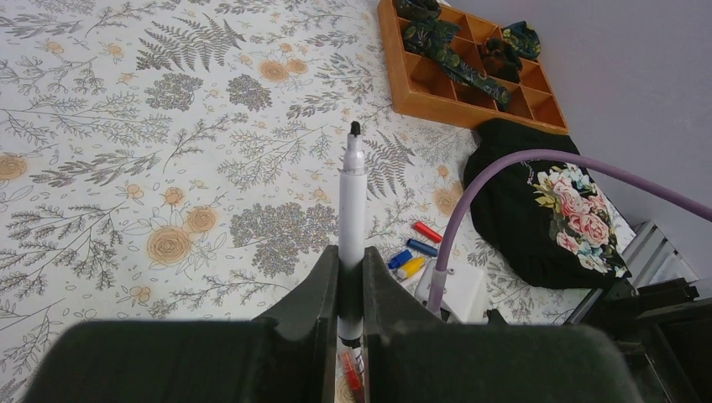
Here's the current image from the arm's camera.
1. Would you say the spot at (498, 28) sits under 200 centimetres away from the camera?
(A) No
(B) Yes
B
2. Depth of the spot at (657, 201) from the viewer?
(A) 151.7 centimetres
(B) 33.2 centimetres
(C) 15.6 centimetres
(D) 71.0 centimetres
D
3. I'm wondering how far the spot at (482, 72) is from the spot at (542, 224).
(A) 90.1 centimetres
(B) 29.1 centimetres
(C) 16.6 centimetres
(D) 51.3 centimetres
B
4. how far away is the spot at (308, 163) from the camera in this shot
(A) 46.8 centimetres
(B) 22.9 centimetres
(C) 195.5 centimetres
(D) 95.6 centimetres
A
